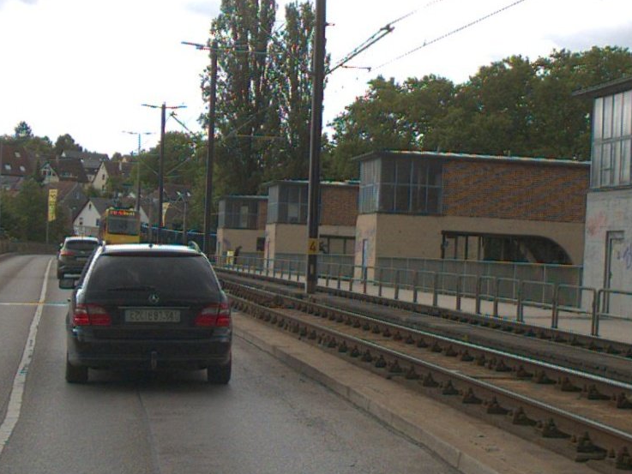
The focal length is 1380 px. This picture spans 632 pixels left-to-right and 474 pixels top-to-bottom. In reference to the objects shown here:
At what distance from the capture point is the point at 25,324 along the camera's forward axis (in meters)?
23.5

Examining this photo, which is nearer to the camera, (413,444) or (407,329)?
(413,444)

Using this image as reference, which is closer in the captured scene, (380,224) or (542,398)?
(542,398)

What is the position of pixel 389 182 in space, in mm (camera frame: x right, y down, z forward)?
(3129, -2217, 59221)

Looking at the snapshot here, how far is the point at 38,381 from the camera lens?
1475cm

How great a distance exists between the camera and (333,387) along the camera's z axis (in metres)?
14.3

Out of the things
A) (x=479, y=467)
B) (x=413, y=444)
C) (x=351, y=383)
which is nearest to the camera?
(x=479, y=467)

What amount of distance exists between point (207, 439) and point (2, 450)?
1.69m

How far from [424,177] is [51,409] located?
4759 centimetres

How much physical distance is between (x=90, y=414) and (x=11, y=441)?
76.9 inches

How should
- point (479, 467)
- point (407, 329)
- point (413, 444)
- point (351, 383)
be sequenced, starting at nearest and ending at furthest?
point (479, 467), point (413, 444), point (351, 383), point (407, 329)

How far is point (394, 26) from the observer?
1393 inches

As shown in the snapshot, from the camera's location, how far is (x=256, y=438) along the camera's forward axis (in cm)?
1094

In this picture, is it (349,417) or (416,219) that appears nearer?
(349,417)

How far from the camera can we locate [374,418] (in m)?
12.2

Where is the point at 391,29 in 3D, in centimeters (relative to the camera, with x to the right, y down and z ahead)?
(191, -503, 3543)

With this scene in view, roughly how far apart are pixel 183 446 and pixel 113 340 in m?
3.27

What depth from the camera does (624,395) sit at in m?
13.4

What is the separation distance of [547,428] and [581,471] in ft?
4.86

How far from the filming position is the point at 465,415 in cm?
1252

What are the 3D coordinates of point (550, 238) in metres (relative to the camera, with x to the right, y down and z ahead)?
(10.36, 0.09, 62.00)

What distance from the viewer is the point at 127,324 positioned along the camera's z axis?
44.5 feet

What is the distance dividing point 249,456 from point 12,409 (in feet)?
10.6
